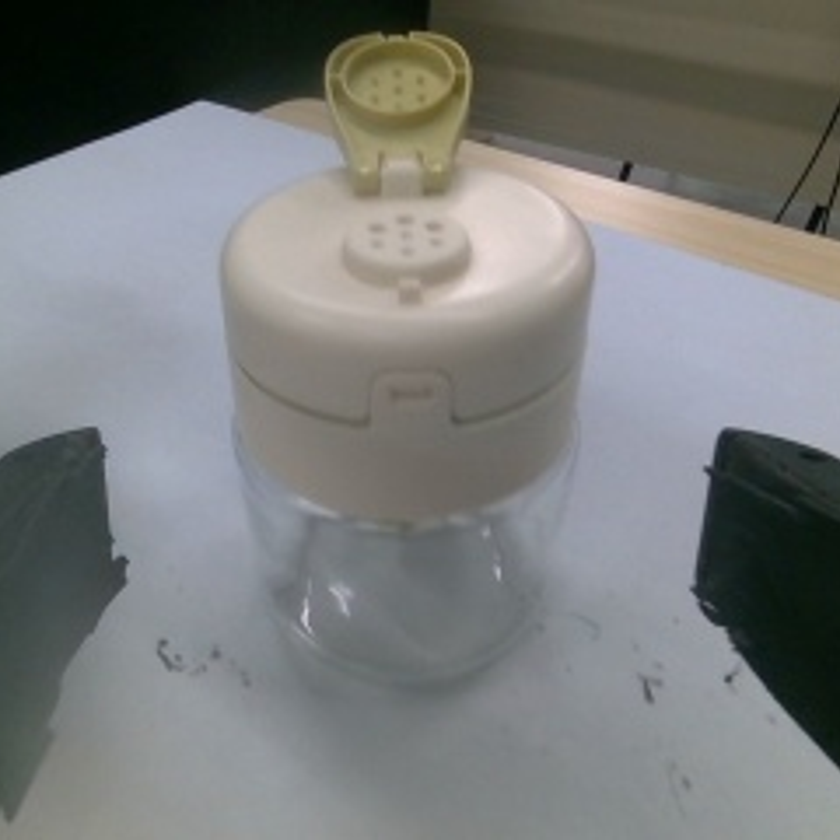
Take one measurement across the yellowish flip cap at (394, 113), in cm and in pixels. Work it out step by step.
Actual size ≈ 3.2 cm
Edge pixels: (330, 113), (467, 113)
Size in pixels = 467 − 330 = 137 px
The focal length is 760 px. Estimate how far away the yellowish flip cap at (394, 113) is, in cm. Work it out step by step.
Depth = focal length × actual size ÷ size in pixels = 760 × 3.2 ÷ 137 = 17.8 cm
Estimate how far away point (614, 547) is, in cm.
23.4
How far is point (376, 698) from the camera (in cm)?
20.1
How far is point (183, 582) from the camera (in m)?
0.233
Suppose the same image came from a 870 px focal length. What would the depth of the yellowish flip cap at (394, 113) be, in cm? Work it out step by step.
Depth = focal length × actual size ÷ size in pixels = 870 × 3.2 ÷ 137 = 20.3 cm
